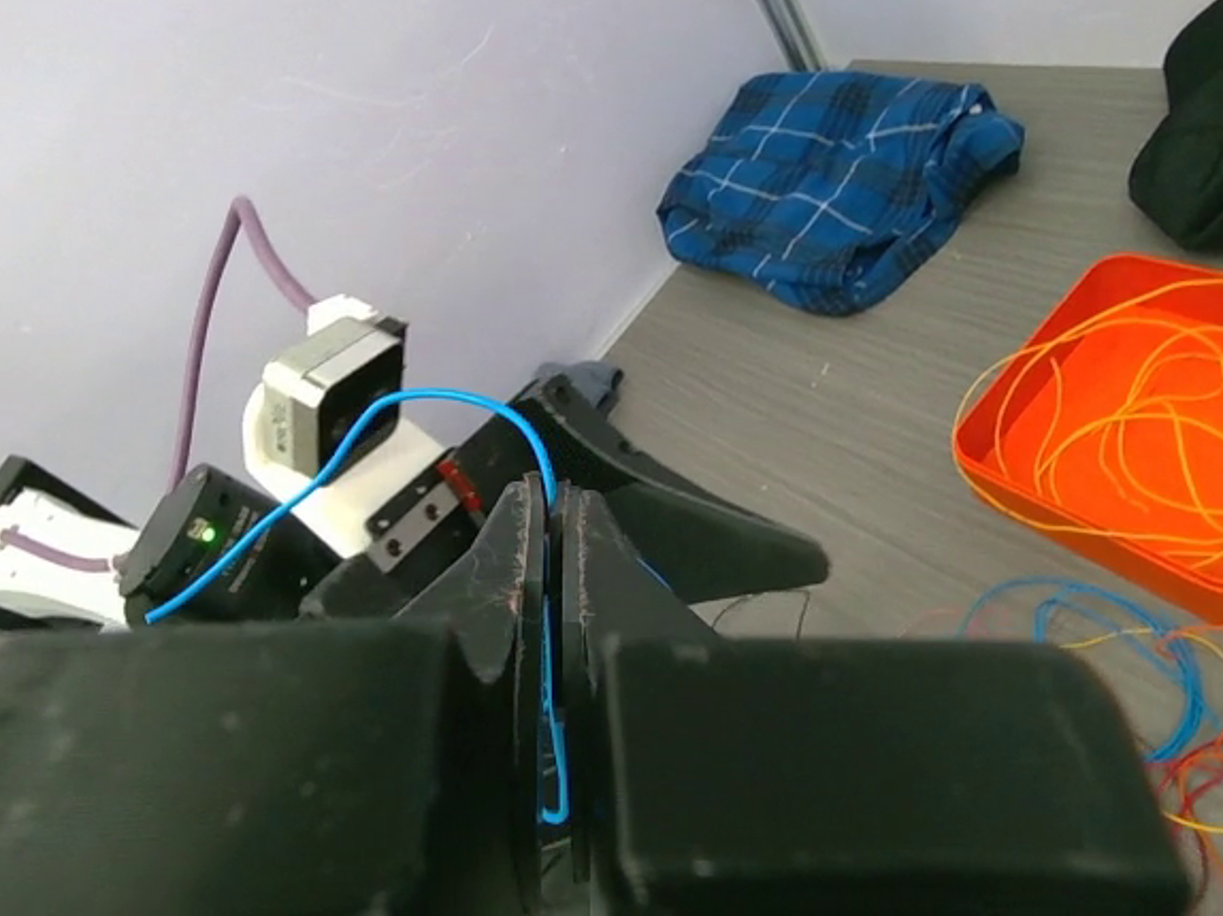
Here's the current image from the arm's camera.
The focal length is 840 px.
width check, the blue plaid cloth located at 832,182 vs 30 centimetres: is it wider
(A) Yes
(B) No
(B) No
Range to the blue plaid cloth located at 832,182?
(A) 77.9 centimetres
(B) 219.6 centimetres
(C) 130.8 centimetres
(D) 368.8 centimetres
(A) 77.9 centimetres
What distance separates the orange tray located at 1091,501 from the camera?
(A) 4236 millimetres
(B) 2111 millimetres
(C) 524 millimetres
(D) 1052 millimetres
(C) 524 millimetres
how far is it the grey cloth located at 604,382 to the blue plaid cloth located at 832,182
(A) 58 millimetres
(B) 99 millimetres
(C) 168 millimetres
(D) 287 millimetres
(D) 287 millimetres
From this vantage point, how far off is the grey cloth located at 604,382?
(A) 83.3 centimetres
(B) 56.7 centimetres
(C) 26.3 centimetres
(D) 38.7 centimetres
(A) 83.3 centimetres
